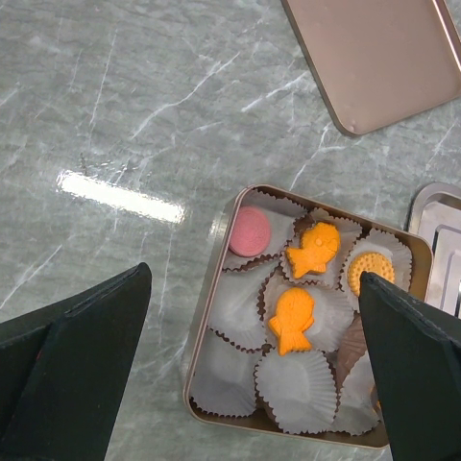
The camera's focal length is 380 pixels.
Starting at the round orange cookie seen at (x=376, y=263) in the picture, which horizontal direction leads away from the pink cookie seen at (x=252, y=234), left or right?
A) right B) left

A

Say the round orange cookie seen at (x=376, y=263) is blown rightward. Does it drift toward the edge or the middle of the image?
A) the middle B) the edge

B

